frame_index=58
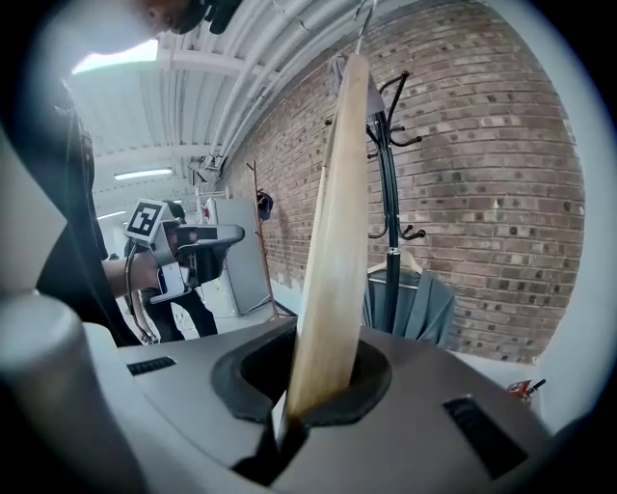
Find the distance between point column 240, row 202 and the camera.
around 1.74 meters
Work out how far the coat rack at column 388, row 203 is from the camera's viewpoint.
around 0.46 meters
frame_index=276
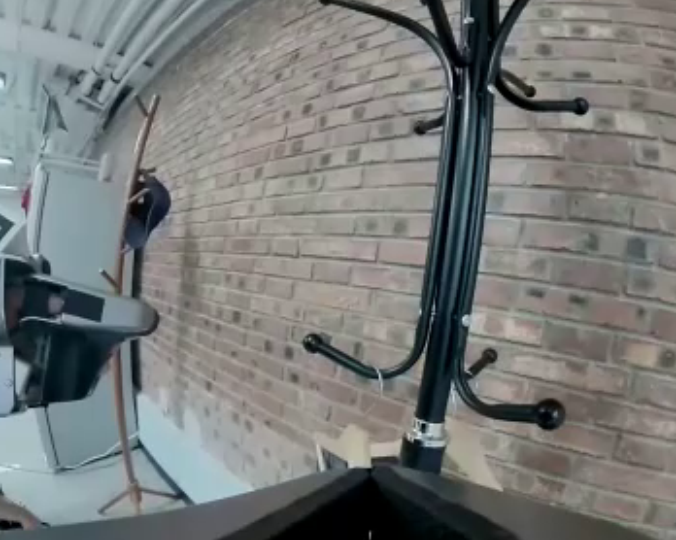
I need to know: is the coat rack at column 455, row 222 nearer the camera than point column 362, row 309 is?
yes
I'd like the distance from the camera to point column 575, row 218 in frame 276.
around 0.43 meters
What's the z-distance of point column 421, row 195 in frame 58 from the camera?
around 0.58 meters
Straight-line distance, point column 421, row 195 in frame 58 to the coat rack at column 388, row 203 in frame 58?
around 0.31 meters
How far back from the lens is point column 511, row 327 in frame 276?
around 0.48 meters
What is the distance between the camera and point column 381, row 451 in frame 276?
around 0.38 meters
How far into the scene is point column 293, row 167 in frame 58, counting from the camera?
around 1.22 meters
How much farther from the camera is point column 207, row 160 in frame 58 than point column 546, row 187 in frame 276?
1.84 meters
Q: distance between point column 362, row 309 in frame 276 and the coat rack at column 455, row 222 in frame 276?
around 0.43 meters
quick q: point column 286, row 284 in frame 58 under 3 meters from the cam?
yes
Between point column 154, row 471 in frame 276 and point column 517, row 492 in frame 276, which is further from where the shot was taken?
point column 154, row 471 in frame 276
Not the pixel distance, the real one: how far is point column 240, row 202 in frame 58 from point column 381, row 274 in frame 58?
around 1.77 meters
